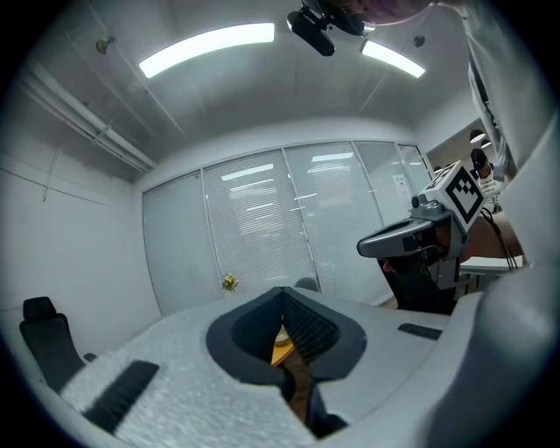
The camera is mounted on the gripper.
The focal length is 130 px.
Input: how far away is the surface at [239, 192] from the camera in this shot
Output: 4.9 ft.
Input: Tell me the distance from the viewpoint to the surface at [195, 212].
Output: 4.7 ft.
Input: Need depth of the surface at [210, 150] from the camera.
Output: 5.0 ft.
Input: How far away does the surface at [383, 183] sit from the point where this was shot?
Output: 5.2 ft.
